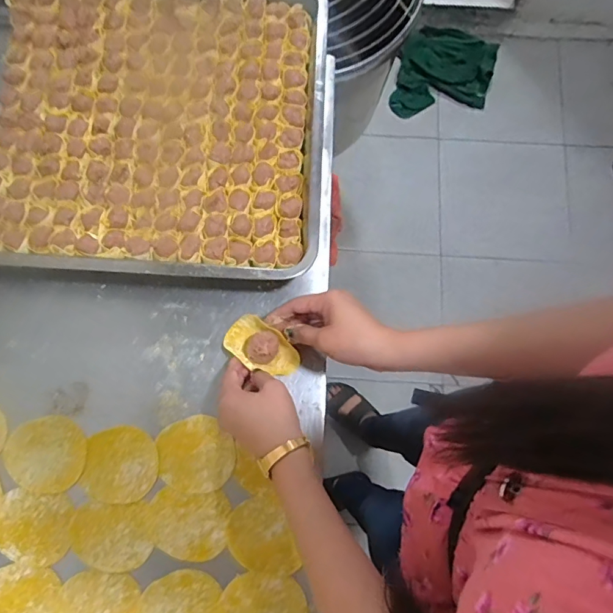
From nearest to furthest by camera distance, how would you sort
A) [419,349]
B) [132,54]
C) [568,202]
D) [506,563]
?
[506,563] < [419,349] < [132,54] < [568,202]

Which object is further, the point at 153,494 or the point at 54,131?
the point at 54,131

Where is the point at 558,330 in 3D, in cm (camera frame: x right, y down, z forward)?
(19.2, 2.2, 37.8)

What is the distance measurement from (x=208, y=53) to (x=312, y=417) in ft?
1.497

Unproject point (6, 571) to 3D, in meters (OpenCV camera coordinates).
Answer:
(-0.308, 0.272, 0.403)

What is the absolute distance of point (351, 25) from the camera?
838mm

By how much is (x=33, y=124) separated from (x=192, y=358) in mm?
334

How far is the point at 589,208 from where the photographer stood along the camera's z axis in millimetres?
1539

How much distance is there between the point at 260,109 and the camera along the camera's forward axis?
562mm

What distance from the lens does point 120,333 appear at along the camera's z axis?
493 millimetres

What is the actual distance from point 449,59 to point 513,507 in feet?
5.507

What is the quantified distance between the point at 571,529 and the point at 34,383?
492mm

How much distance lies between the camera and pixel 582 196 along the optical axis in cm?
155.3

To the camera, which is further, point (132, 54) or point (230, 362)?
point (132, 54)

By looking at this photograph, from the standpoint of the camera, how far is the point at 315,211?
522 millimetres

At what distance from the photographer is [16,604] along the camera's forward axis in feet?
1.296

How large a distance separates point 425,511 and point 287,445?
0.129 m

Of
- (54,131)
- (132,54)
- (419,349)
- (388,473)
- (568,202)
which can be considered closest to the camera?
(419,349)

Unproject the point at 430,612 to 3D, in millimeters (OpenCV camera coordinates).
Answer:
(97, 250, 356)

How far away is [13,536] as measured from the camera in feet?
1.356

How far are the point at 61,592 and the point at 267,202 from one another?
465 mm

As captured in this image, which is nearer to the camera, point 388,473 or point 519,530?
point 519,530

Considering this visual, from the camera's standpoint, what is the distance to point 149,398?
47.3 cm
